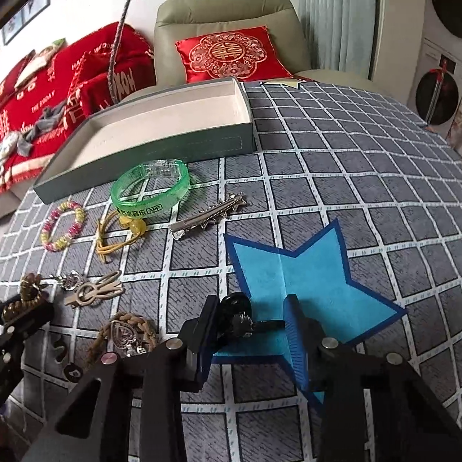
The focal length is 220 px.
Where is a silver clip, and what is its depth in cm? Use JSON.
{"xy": [208, 216], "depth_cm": 16.2}
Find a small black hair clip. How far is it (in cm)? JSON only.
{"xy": [237, 314], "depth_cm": 11.4}
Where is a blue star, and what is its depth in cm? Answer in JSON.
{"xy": [292, 274], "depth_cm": 14.0}
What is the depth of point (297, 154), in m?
0.213
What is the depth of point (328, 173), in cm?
19.5
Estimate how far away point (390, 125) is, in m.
0.270
